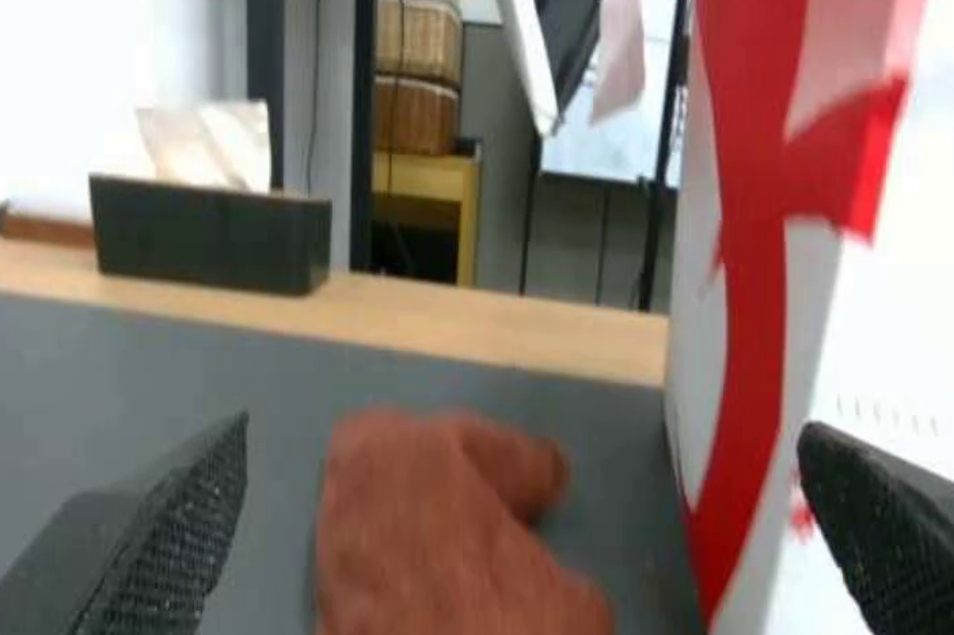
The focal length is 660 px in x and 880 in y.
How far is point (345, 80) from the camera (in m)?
1.23
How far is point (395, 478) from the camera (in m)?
0.25
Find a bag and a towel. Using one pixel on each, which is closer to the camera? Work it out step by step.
Bag: pixel (896, 284), depth ≈ 17.5 cm
Towel: pixel (437, 581), depth ≈ 21.7 cm
Depths: 17.5 < 21.7
Answer: bag
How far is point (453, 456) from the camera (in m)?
0.24
